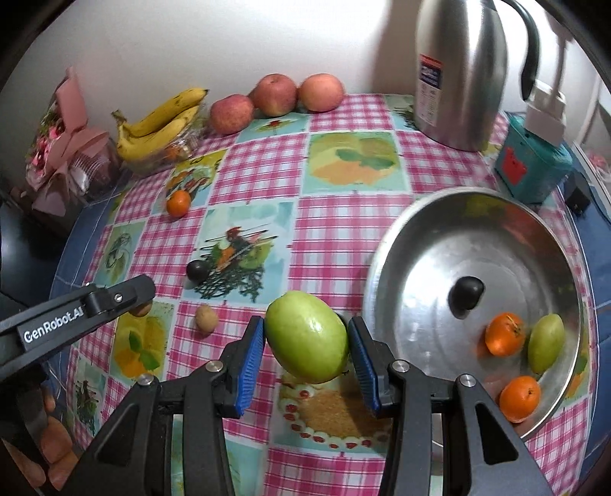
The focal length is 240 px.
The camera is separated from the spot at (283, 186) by 0.26 m.
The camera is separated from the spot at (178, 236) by 0.27 m.
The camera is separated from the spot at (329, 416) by 0.16 m.
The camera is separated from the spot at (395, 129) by 0.27 m.
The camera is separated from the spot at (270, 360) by 0.19 m.
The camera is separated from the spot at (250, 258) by 0.23 m.
